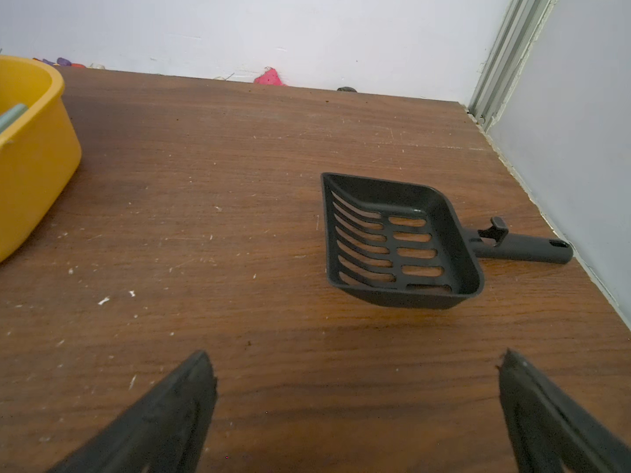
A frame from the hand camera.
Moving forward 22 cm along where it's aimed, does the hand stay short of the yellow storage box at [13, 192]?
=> no
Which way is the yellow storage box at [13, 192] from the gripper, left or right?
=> Easy: left.
